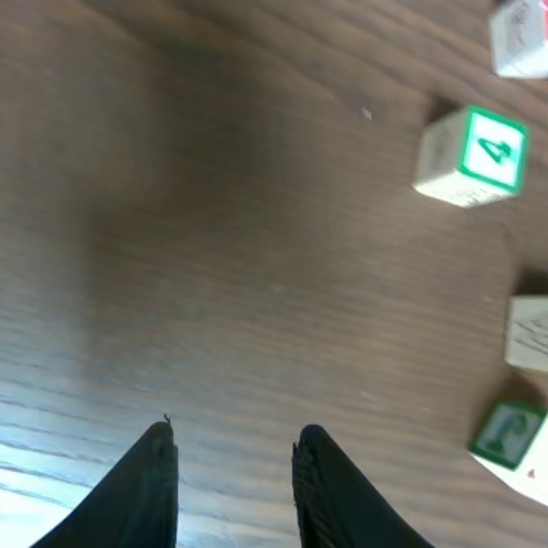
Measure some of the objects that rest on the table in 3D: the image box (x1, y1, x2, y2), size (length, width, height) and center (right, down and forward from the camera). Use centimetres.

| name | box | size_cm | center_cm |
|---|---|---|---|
| white cube block | [414, 107, 530, 207] | [3.3, 3.2, 3.0] | [8.0, -4.7, 21.4] |

